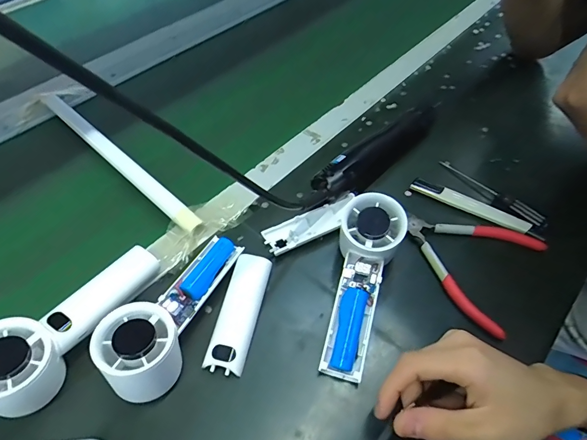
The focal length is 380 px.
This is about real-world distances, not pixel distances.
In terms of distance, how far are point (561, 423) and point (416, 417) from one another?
103 mm

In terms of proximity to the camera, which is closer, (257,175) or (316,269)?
(316,269)

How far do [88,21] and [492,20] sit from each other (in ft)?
5.41

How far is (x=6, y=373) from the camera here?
0.27 metres

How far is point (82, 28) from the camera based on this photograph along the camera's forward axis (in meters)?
1.66

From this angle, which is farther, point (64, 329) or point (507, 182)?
point (507, 182)

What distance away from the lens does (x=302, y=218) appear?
39.7cm

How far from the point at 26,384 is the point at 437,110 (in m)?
0.51

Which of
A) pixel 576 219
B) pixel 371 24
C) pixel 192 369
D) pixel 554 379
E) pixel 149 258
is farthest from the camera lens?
pixel 371 24

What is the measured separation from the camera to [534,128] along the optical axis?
19.34 inches

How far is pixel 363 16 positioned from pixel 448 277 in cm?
111.1

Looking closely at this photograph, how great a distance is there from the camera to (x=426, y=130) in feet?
1.56

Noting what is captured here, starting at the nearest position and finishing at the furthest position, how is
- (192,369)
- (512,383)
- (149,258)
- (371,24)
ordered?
(512,383) < (192,369) < (149,258) < (371,24)

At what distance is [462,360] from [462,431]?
0.147ft

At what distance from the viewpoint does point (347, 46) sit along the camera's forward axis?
143.2 cm

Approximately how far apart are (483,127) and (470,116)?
0.03 m

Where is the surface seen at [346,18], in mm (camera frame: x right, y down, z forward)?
(174, -666, 1259)

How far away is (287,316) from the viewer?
0.34 metres

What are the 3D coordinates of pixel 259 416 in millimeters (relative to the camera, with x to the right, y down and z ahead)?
(-27, 156, 302)

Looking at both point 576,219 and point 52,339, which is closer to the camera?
point 52,339

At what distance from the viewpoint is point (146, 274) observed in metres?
0.35

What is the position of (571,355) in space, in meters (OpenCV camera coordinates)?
(0.382, 0.186, 0.523)

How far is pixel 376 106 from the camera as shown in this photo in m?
0.52
